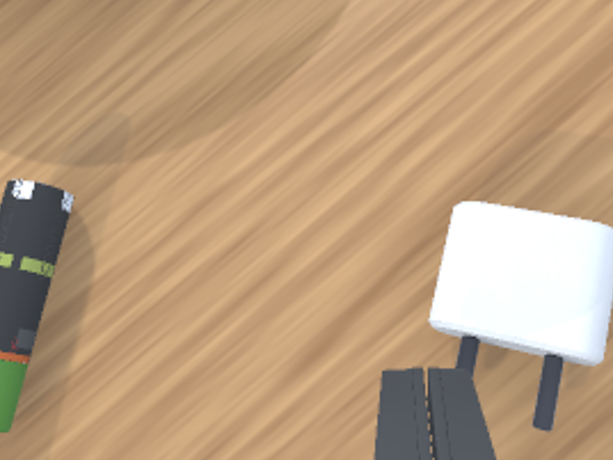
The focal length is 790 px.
the charger at (527, 289) camera depth (cm): 17
the battery at (5, 307) z-depth (cm): 21
far object the spot at (598, 287) vs the spot at (174, 65): spot at (174, 65)
the spot at (37, 239) depth estimate (cm): 22
